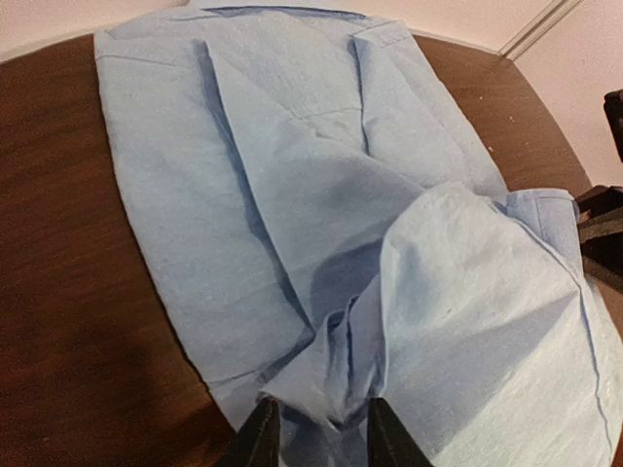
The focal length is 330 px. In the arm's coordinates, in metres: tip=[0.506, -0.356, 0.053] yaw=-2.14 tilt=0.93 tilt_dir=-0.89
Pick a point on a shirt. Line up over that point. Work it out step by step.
Shirt: at (293, 175)
Where the gripper would land: (292, 407)
Gap right in the picture ≈ -0.005 m
Gap up in the picture ≈ 0.106 m
Picture right, in the arm's axes = (cos(yaw), sin(yaw)) = (cos(-2.14), sin(-2.14)) = (-0.539, -0.842)
Picture up, in the arm's axes = (-sin(yaw), cos(yaw)) = (0.842, -0.539)
Move = gap right × picture right + gap up × picture up = -0.005 × (-0.539, -0.842) + 0.106 × (0.842, -0.539) = (0.092, -0.053) m
New position = tip + move = (0.506, -0.356) + (0.092, -0.053) = (0.598, -0.409) m
Distance to move = √(0.092² + (-0.053)²) = 0.106 m
Lined up before the move (within 0.02 m)? 0.106 ≥ 0.02, so no
